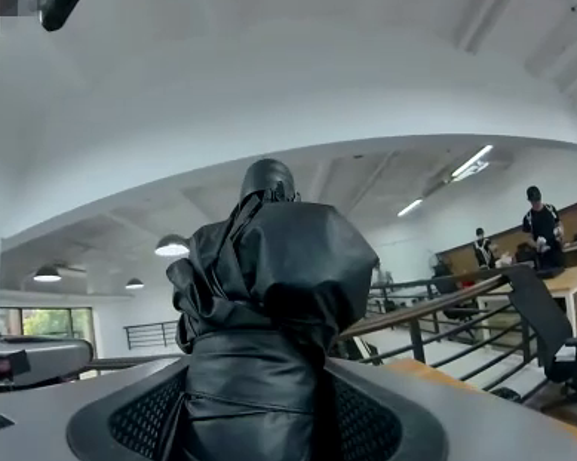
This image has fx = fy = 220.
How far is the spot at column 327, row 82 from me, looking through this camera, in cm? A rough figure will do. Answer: 178 cm or so.
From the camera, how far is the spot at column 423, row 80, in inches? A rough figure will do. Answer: Approximately 74 in.
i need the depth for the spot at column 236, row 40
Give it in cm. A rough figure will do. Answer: 191 cm from the camera.
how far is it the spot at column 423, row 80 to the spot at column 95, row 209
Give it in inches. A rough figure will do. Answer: About 128 in apart.
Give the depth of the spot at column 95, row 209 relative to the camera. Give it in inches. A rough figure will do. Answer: Its depth is about 58 in.
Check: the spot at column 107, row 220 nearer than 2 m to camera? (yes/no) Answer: No
